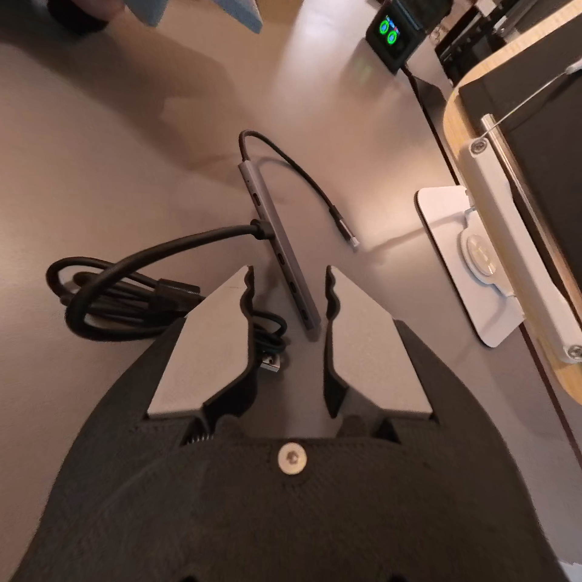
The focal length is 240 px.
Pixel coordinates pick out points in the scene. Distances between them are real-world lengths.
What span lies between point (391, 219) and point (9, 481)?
0.340 meters

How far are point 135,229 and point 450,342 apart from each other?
31.6 cm

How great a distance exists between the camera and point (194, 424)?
0.060 meters

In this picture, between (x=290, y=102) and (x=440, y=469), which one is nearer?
(x=440, y=469)

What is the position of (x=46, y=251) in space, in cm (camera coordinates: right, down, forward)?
(-13.0, -2.1, 13.0)

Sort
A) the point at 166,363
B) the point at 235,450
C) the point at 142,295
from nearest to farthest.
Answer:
the point at 235,450
the point at 166,363
the point at 142,295

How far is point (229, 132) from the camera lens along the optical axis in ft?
0.688

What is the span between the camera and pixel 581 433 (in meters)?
0.360

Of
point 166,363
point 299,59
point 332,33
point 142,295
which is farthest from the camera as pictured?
point 332,33

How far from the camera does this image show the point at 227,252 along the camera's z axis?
0.178 meters

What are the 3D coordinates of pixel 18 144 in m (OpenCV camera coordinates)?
(-0.153, -0.082, 0.137)

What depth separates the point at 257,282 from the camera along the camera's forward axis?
0.183m

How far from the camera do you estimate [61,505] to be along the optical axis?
0.046 meters

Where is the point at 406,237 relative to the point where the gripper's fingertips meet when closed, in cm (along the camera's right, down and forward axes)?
(13.8, -4.9, 13.7)

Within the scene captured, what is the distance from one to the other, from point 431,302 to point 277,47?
33.5 cm

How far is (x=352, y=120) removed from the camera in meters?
0.305

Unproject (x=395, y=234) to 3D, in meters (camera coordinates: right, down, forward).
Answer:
(0.120, -0.065, 0.280)

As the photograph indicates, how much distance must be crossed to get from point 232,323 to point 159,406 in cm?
3.5

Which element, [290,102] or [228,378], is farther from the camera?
[290,102]

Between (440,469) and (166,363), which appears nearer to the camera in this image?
(440,469)

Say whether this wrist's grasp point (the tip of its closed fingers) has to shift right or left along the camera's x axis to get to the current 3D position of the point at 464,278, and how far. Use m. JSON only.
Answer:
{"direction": "right", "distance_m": 0.226}

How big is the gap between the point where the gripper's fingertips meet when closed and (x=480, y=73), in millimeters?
267

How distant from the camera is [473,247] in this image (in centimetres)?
33.5

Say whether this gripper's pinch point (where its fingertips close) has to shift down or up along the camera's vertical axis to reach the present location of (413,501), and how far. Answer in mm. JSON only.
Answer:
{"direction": "down", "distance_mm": 53}

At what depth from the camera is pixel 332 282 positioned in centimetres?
11.9

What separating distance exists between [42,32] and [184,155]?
10.9 cm

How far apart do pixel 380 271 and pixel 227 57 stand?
0.254m
